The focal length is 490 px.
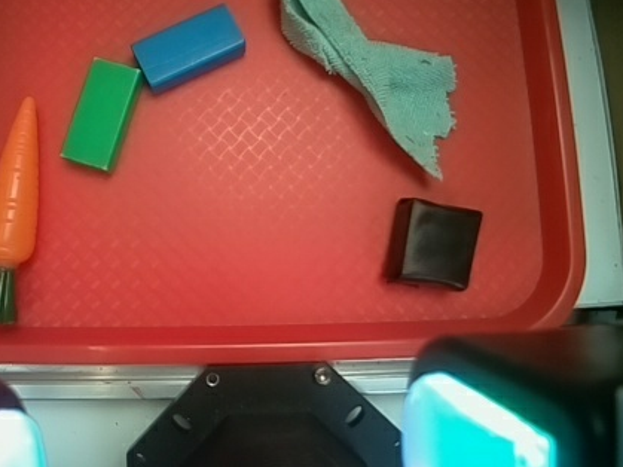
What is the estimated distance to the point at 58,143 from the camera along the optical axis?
0.879 ft

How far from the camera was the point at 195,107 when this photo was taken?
0.28 metres

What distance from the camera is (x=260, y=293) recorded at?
0.934ft

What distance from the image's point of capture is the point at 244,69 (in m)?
0.29

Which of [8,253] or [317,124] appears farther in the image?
[317,124]

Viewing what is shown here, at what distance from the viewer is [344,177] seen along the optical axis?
298 mm

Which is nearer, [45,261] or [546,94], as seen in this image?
[45,261]

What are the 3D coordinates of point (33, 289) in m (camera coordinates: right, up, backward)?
(-0.158, -0.033, -0.260)

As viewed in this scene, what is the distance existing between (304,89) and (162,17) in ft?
0.32

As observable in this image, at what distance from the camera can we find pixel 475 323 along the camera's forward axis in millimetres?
306

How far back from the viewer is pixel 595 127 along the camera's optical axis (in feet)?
1.11

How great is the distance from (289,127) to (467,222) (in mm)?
115

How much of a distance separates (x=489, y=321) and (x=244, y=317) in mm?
146

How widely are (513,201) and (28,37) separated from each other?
315mm

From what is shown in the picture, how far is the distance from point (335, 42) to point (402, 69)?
0.144 feet

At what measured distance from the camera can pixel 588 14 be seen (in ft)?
1.12

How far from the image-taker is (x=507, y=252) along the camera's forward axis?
12.48 inches

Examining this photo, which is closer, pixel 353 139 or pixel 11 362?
pixel 11 362

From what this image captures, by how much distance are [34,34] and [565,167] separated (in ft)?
1.09

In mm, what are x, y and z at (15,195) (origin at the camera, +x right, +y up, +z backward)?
(-161, 20, -246)

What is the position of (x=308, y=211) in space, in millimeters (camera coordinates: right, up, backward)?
(-1, 13, -292)
